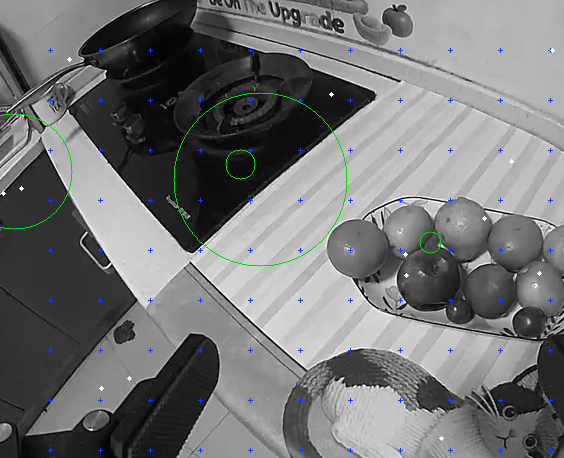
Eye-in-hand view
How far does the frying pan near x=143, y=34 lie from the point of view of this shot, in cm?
About 71.5 centimeters
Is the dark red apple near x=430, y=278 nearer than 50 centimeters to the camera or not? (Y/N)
Y
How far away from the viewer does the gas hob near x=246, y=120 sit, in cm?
About 62.5 centimeters
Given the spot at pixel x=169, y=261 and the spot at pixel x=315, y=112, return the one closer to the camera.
The spot at pixel x=169, y=261
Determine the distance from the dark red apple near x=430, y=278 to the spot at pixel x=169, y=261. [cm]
About 34.6 centimeters
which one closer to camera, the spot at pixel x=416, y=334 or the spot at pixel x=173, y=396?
The spot at pixel x=173, y=396
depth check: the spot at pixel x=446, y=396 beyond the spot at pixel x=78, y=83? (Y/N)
N
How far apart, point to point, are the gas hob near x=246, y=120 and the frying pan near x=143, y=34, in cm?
About 34.0 centimeters
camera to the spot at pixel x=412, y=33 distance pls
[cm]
About 56.5 centimeters
